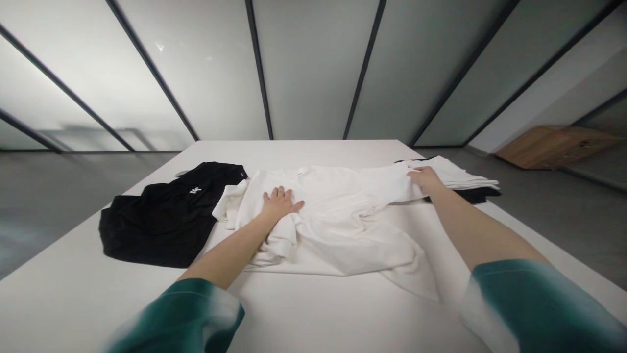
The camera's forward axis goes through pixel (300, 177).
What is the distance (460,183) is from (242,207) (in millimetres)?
649

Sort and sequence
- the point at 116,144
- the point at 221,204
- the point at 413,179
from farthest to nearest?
the point at 116,144 → the point at 413,179 → the point at 221,204

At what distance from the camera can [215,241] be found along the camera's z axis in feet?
1.235

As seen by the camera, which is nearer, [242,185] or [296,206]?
[296,206]

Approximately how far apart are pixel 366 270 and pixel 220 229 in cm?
36.2

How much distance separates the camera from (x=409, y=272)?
0.309m

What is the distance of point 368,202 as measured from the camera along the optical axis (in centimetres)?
47.7

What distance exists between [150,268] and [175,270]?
0.051 metres

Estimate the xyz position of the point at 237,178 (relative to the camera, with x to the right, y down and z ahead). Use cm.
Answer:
(-24.4, 0.3, 59.1)

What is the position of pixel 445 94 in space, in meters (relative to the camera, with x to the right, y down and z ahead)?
(1.577, -1.191, 1.647)

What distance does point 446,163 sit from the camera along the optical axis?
0.566 metres

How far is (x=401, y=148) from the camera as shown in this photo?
0.791 metres

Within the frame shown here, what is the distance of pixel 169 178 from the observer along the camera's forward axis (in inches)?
23.33

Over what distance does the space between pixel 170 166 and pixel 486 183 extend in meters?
1.149

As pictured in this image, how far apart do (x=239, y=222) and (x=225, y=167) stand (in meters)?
0.378

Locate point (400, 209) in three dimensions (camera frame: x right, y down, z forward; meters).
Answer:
(0.307, 0.130, 0.463)

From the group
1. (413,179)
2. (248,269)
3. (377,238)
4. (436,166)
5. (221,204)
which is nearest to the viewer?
(248,269)

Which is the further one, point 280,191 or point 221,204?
point 280,191

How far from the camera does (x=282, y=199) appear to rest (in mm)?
464

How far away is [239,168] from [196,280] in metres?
0.504

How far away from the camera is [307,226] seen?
0.367m

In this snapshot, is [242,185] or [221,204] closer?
[221,204]

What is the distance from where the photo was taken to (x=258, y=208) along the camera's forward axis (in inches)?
18.15
